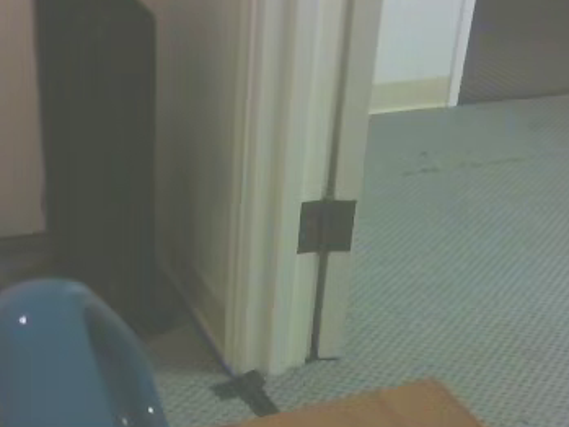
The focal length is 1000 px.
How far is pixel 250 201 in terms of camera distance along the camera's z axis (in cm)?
178.1

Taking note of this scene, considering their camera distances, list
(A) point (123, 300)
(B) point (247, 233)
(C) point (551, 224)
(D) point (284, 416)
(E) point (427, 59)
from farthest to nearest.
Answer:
1. (E) point (427, 59)
2. (C) point (551, 224)
3. (A) point (123, 300)
4. (B) point (247, 233)
5. (D) point (284, 416)

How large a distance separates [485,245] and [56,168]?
1090 mm

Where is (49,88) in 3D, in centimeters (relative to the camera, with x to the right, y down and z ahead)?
(-43.8, -23.2, 192.3)

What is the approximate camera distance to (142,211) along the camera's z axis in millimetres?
1968

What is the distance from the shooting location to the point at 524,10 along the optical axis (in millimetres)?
4378

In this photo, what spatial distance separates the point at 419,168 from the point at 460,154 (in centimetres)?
18.5

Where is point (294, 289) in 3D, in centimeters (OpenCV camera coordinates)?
(1.8, 14.4, 188.8)

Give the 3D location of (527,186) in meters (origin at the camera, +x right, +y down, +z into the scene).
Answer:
(0.685, -0.076, 2.824)

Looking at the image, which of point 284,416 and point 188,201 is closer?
point 284,416

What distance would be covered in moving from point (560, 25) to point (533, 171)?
150.5 cm

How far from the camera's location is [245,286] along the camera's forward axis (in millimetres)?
1862

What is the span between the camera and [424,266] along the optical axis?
2.387m

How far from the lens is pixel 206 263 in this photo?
2.020 meters

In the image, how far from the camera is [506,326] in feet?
7.100

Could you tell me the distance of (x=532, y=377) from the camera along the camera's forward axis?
6.562 ft

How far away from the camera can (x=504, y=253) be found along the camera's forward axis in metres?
2.466

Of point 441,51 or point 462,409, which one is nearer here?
point 462,409

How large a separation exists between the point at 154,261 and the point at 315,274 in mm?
347

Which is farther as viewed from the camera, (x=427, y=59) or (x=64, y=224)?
(x=427, y=59)

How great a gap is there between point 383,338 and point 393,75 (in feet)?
4.312

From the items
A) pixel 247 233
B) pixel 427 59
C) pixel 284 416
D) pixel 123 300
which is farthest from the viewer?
pixel 427 59

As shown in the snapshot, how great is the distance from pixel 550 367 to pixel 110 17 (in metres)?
1.100
